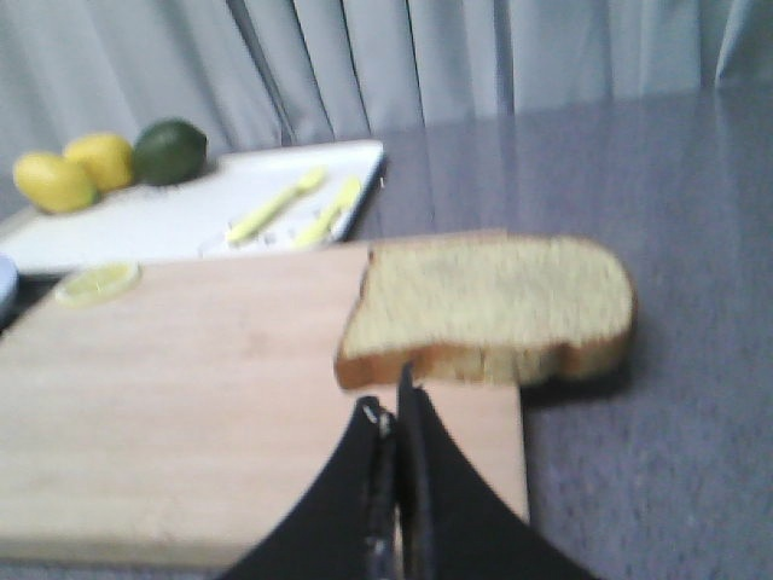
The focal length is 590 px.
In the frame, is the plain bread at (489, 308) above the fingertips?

Yes.

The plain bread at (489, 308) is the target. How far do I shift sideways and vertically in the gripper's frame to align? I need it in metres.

Right: 0.048 m and down: 0.047 m.

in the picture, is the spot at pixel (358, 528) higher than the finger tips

No.

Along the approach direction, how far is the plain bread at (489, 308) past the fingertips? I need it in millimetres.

170 mm.

